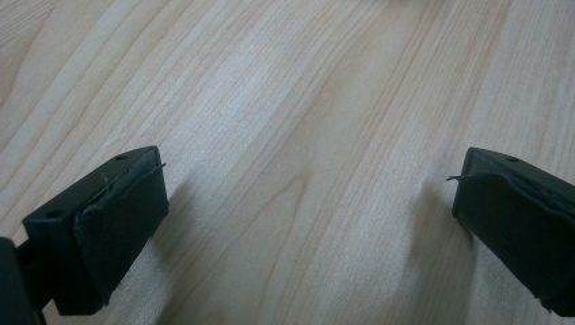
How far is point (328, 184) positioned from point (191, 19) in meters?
0.094

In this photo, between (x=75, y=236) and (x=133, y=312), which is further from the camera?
(x=133, y=312)

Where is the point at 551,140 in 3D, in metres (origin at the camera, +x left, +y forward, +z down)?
(-0.097, 0.107, -0.008)

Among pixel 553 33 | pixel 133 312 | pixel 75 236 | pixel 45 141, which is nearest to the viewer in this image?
pixel 75 236

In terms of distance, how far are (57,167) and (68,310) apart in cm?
6.1

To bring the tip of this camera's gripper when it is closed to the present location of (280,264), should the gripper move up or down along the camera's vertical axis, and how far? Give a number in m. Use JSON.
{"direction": "down", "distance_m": 0.029}

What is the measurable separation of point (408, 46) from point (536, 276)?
0.096 m

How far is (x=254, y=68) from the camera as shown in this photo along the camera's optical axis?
118mm

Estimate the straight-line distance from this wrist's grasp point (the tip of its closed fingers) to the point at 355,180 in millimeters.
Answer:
18

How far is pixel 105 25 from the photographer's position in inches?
4.98

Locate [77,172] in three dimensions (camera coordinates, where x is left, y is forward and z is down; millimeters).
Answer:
(72, 100, 3)

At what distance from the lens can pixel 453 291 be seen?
8.7 centimetres

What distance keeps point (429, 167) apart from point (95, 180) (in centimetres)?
10.0

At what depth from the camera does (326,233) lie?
0.093 metres

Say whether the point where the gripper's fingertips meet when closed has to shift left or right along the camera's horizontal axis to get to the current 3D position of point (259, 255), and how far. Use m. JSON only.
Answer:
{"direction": "left", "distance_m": 0.018}

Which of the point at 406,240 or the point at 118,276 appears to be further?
the point at 406,240

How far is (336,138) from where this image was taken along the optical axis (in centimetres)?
10.6

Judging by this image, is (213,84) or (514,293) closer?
(514,293)

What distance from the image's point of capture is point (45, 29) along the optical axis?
0.412 ft

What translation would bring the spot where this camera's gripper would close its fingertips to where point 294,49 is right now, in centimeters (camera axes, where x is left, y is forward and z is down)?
(0.7, 1.1, -4.9)

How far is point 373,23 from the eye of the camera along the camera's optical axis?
0.128m

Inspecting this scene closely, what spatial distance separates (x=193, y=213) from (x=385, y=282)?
6.3 centimetres

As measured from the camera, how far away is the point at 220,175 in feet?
0.328

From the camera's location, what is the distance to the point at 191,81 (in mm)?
115

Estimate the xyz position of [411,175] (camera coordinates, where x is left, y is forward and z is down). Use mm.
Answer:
(-43, 101, 4)

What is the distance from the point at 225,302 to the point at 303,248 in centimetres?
2.7

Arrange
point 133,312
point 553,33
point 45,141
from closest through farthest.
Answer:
point 133,312 → point 45,141 → point 553,33
